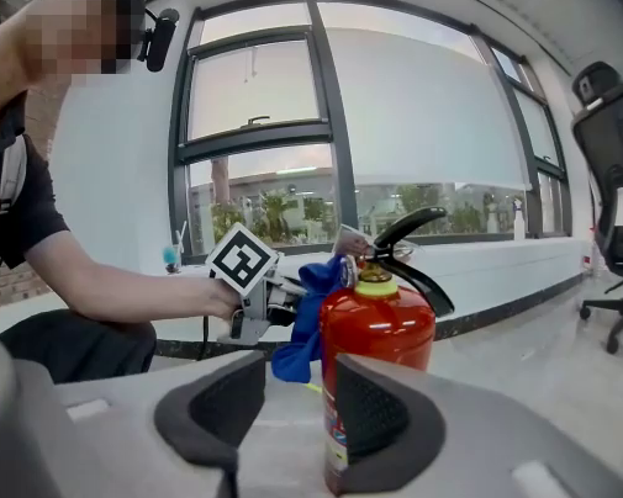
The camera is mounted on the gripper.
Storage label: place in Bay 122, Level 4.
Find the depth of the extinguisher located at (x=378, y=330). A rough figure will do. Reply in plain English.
Depth: 145 millimetres.
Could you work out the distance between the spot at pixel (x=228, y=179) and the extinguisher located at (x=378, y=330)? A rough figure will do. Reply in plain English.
Estimated: 1096 millimetres.
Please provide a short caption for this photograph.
Handling a fire extinguisher near windows
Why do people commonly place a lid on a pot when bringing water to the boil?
A lid retains heat, so the water boils sooner.
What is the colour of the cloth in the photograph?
The cloth is blue.
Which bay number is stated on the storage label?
Bay 122
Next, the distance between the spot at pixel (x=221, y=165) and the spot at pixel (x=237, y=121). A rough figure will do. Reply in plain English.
Estimated: 275 millimetres.
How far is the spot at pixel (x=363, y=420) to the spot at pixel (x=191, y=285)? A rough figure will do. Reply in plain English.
Approximately 247 millimetres.
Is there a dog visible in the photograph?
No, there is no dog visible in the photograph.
